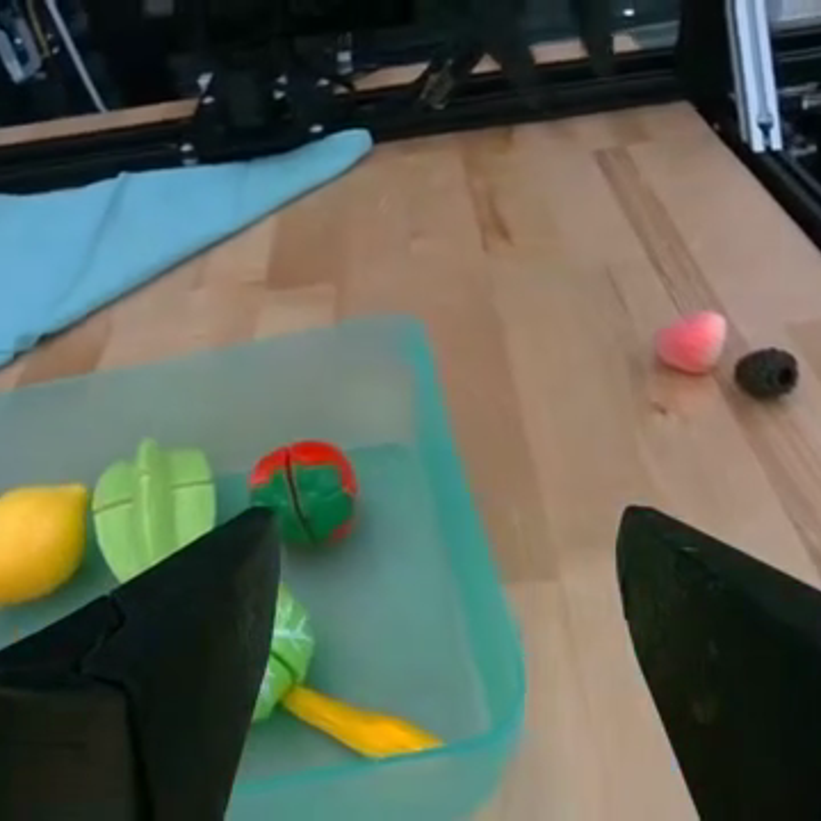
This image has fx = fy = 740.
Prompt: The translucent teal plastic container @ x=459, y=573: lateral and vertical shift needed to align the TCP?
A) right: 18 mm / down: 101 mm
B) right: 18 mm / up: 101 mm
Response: A) right: 18 mm / down: 101 mm

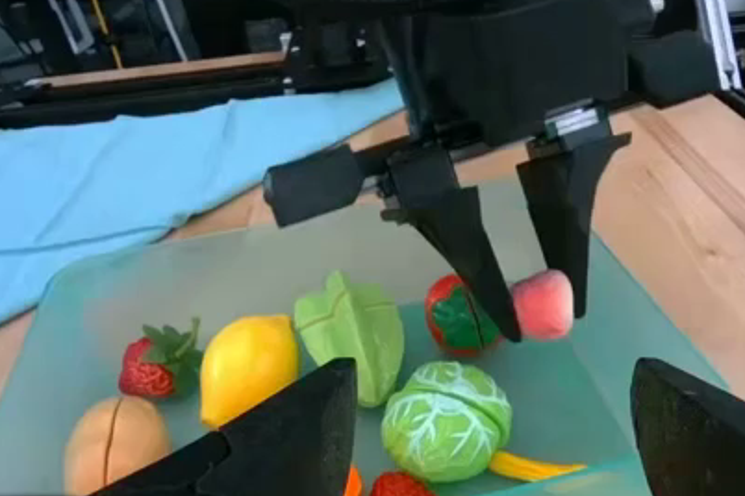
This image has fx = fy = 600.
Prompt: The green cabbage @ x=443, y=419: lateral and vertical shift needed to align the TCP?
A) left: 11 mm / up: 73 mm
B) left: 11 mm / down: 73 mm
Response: B) left: 11 mm / down: 73 mm

